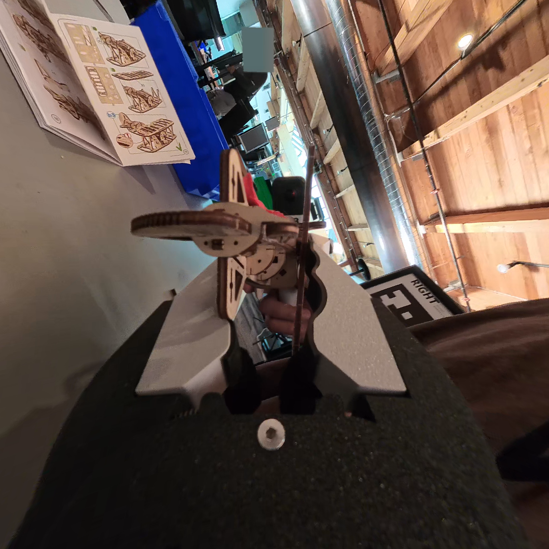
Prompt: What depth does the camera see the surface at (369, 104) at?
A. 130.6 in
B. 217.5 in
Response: A

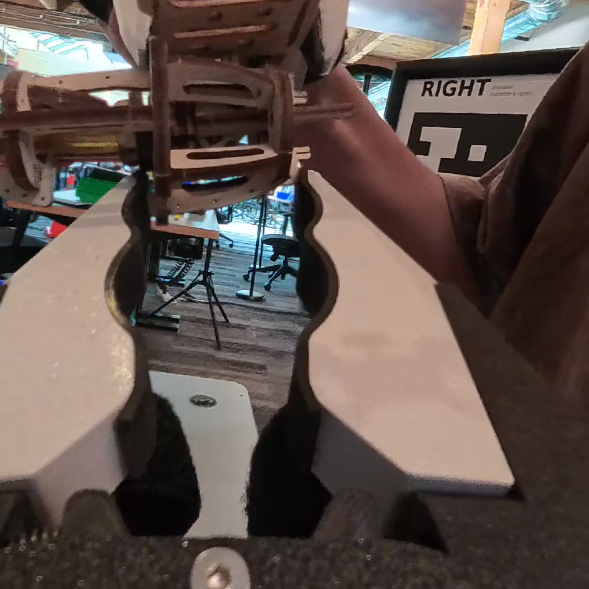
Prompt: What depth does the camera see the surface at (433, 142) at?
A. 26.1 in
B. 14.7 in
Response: A

